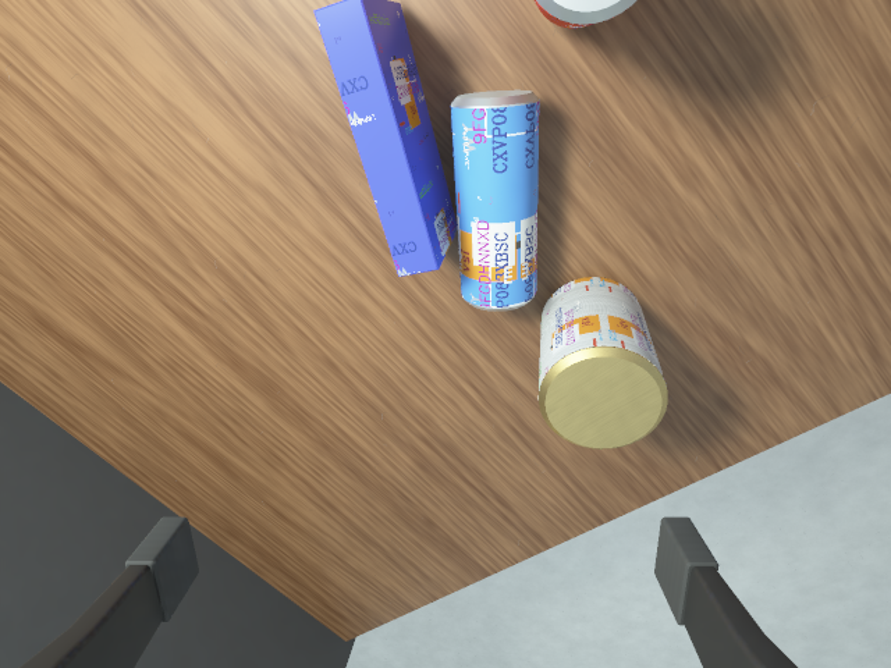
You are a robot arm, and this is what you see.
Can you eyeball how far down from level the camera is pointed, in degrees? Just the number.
59
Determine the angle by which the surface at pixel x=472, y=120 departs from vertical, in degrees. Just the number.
66
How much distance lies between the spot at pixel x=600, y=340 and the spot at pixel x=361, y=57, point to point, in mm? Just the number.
199
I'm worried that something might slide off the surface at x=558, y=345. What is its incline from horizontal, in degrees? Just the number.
90
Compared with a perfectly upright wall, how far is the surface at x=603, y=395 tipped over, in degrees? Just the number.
90
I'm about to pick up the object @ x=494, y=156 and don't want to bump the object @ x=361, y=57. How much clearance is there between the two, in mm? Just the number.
4
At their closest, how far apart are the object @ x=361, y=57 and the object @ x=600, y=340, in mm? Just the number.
85
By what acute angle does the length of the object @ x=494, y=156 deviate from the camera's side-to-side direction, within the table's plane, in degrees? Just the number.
86
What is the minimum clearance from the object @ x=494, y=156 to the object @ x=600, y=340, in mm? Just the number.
16
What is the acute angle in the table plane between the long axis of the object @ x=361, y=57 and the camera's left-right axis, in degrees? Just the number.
75
